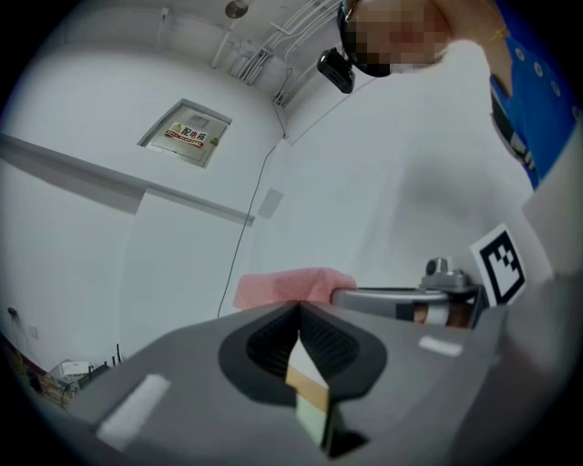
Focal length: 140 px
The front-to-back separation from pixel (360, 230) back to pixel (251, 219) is 469 mm.
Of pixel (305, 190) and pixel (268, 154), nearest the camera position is pixel (305, 190).
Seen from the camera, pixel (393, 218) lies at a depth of 344 mm.
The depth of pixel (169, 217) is 587 mm.
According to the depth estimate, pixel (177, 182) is 595 mm from the camera.
